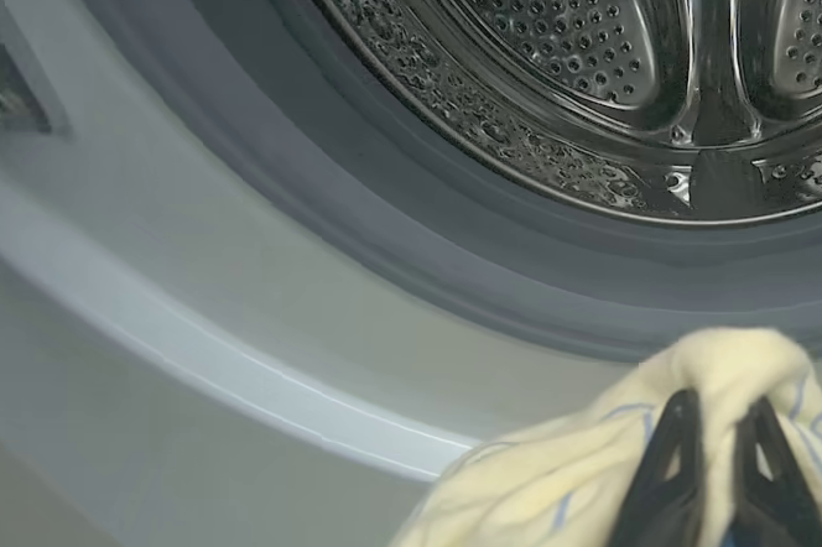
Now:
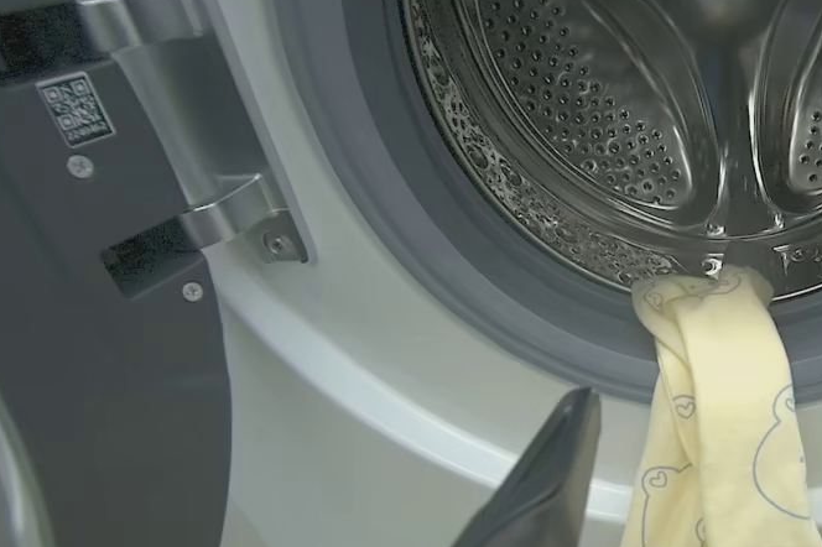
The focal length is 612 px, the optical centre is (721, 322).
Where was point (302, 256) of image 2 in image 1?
[42, 123]
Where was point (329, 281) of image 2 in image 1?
[91, 160]
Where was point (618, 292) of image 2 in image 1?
[559, 206]
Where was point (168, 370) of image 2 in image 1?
out of view
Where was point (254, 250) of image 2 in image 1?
out of view
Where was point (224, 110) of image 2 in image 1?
out of view
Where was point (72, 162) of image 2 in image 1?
out of view
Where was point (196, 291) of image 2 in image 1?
out of view
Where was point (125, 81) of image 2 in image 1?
out of view
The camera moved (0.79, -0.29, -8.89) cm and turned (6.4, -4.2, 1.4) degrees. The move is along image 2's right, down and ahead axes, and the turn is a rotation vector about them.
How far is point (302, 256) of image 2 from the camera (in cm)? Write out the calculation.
Same point in image 1: (42, 123)
Lens distortion: too large to triangulate
Depth ~ 25.9 cm
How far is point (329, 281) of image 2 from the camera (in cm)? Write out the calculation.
Same point in image 1: (91, 160)
Lens distortion: too large to triangulate
Depth ~ 26.9 cm
